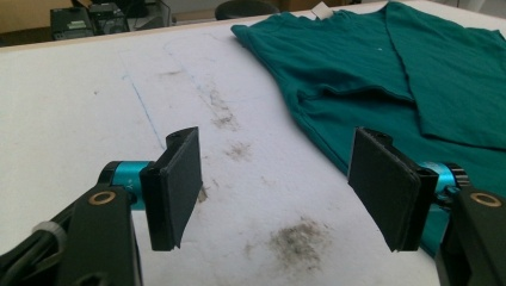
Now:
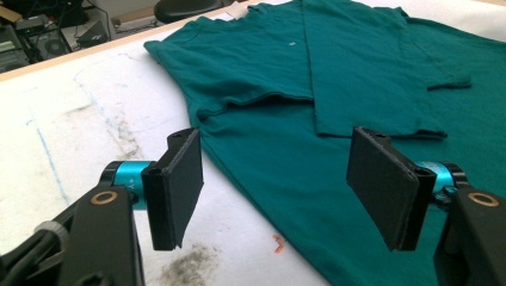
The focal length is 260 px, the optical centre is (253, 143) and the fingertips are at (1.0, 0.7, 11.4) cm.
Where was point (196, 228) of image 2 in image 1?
[302, 201]
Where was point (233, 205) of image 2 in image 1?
[339, 186]
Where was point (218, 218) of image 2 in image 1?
[326, 197]
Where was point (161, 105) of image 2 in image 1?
[251, 82]
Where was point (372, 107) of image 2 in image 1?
[483, 119]
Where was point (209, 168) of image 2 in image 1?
[308, 147]
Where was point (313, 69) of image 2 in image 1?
[409, 74]
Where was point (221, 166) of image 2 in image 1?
[324, 146]
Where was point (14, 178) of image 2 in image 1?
[114, 122]
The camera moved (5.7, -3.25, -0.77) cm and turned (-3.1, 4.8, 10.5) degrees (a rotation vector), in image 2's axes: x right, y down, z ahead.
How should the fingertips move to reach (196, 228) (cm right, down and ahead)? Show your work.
Same point in image 1: (302, 201)
Lens distortion: small
Without the rotation = (302, 201) rotated by (3.1, -4.8, -10.5) degrees = (288, 178)
Disparity in x = 288 - 196 = 92 px
Pixels from centre = 288 - 253 = 35 px
Depth = (focal length * move right - pixels from centre * move ahead) / disparity = (260 * 5.7 - 35 * (-0.77)) / 92 = (1482 - (-26.95)) / 92 = 1508.95 / 92 = 16.4 cm
Right of the camera = (x - centre x) * depth / focal length = (196 - 253) * 16.4 / 260 = -3.6 cm
Down from the camera = (y - centre y) * depth / focal length = (228 - 143) * 16.4 / 260 = 5.4 cm
Offset = (right, down, depth) - fingertips = (-3.6, 5.4, 16.4) - (1.0, 0.7, 11.4) = (-4.6, 4.7, 5.0) cm
Between the fingers? no
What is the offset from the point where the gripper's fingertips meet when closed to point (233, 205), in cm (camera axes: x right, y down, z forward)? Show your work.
Same point in image 1: (339, 186)
Lens distortion: small
Without the rotation = (339, 186) rotated by (3.1, -4.8, -10.5) degrees = (320, 157)
Disparity in x = 320 - 233 = 87 px
Pixels from centre = 320 - 253 = 67 px
Depth = (focal length * move right - pixels from centre * move ahead) / disparity = (260 * 5.7 - 67 * (-0.77)) / 87 = (1482 - (-51.59)) / 87 = 1533.59 / 87 = 17.6 cm
Right of the camera = (x - centre x) * depth / focal length = (233 - 253) * 17.6 / 260 = -1.4 cm
Down from the camera = (y - centre y) * depth / focal length = (205 - 143) * 17.6 / 260 = 4.2 cm
Offset = (right, down, depth) - fingertips = (-1.4, 4.2, 17.6) - (1.0, 0.7, 11.4) = (-2.4, 3.5, 6.2) cm
Between the fingers? no
